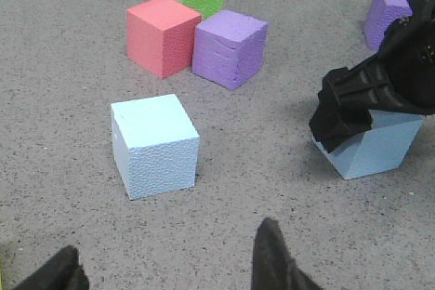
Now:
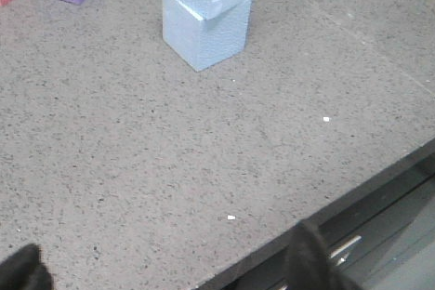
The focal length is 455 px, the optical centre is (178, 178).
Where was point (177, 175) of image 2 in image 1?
hidden
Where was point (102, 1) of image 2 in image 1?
[255, 91]
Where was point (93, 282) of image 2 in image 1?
out of view
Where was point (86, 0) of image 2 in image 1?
[240, 88]
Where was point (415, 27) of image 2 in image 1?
out of view
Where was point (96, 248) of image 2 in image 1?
out of view
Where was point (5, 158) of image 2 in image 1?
[138, 223]
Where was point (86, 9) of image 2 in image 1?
[239, 96]
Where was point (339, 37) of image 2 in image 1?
out of view
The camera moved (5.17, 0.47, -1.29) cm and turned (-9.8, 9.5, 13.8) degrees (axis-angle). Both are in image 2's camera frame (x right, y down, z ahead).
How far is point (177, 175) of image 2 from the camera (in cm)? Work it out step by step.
Match in image 1: hidden, so can't triangulate
Estimated depth ≈ 37.2 cm
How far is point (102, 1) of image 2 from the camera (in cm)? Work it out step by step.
Match in image 1: (255, 91)
Lens distortion: small
Without the rotation = (255, 91) rotated by (9.8, -9.5, -13.8) degrees = (148, 1)
Parallax in x = 148 - 102 = 46 px
Pixels from centre = 148 - 178 = -30 px
Depth = (focal length × move right - pixels from centre × move ahead) / parallax = (455 × 5.17 - (-30) × (-1.29)) / 46 = (2352.35 - 38.7) / 46 = 2313.65 / 46 = 50.3 cm
